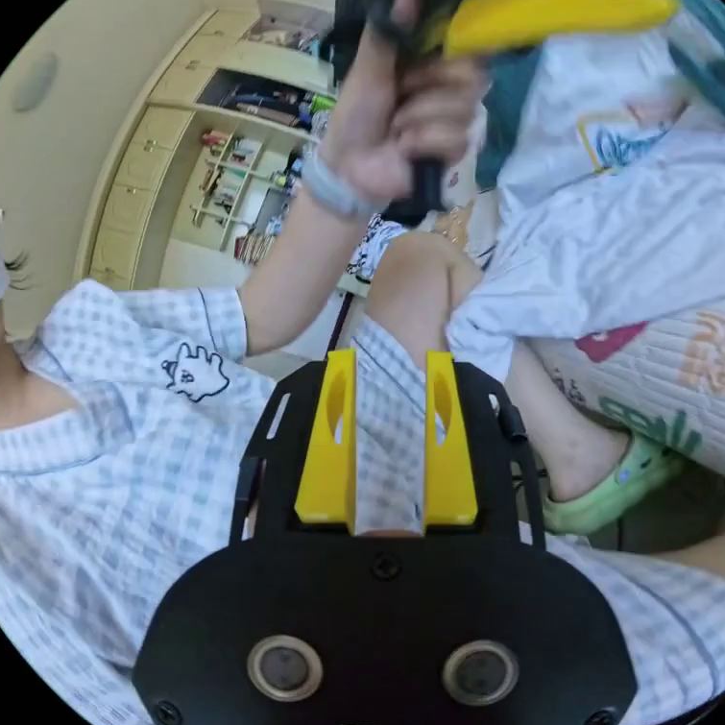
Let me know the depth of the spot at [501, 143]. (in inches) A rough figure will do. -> 14
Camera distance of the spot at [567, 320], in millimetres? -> 221
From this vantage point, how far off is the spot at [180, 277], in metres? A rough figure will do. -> 2.34
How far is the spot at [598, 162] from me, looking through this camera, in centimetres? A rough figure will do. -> 18
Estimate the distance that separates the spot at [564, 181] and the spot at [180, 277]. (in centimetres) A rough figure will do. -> 304
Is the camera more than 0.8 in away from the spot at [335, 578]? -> yes
